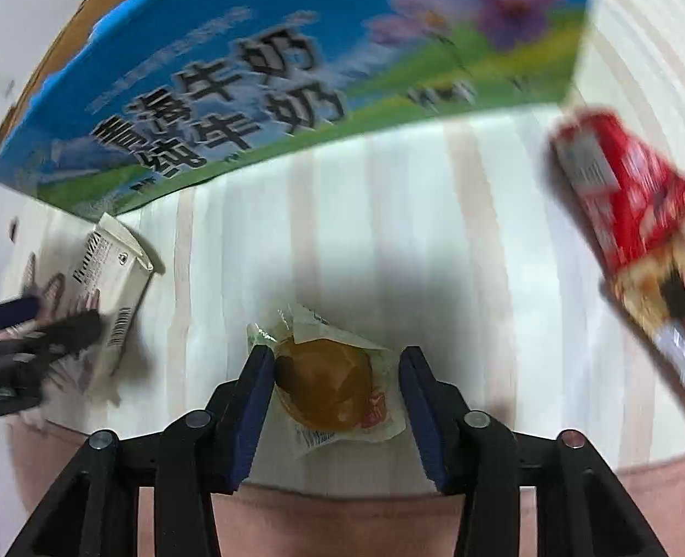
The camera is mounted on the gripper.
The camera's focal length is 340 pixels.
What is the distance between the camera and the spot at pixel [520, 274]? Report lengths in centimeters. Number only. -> 14.2
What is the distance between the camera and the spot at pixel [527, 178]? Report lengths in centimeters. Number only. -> 14.6
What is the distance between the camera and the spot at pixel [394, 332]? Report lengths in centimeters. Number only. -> 15.3
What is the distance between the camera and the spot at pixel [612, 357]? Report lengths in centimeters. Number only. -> 12.2
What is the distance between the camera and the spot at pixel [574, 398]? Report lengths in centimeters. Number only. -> 12.5
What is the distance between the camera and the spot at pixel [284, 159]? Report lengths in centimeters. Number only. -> 18.0
